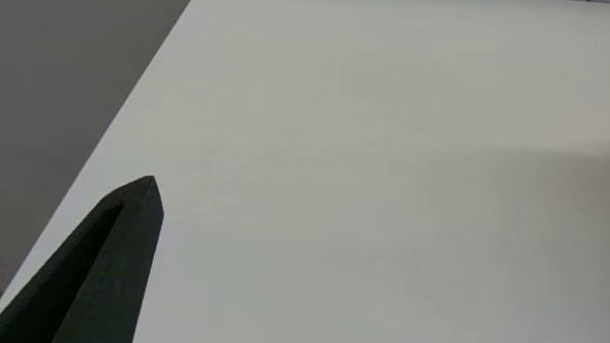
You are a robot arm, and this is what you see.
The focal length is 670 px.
Is pixel (175,44) out past 60 inches from the camera? (yes/no)
Answer:
no
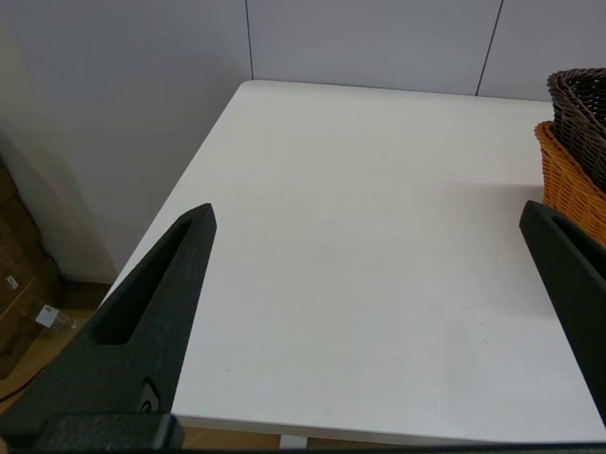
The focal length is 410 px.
Is pixel (492,359) out past 6 inches from the camera? (yes/no)
Answer:
yes
